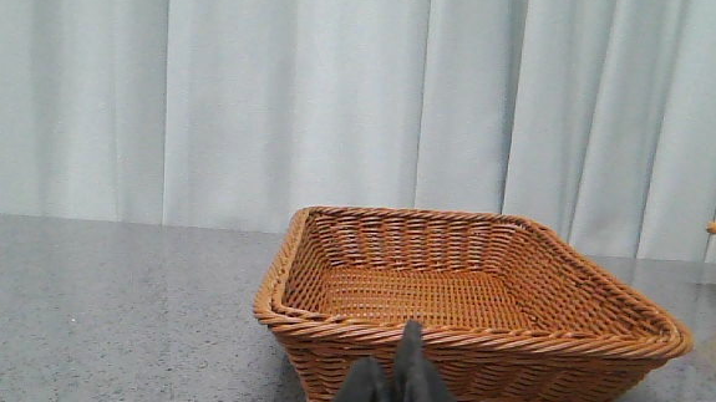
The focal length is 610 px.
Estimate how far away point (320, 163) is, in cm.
77.1
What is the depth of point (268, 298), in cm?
33.5
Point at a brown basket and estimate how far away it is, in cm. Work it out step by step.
Pixel: (537, 336)
Edges: (254, 307), (677, 322)
Size in pixels = sqrt((677 - 254)**2 + (322 - 307)**2) = 423 px
True size ~ 23.8 cm
Distance from the camera = focal length * true size / size in pixels = 610 * 23.8 / 423 = 34.3 cm
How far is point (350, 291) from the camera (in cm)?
54.3
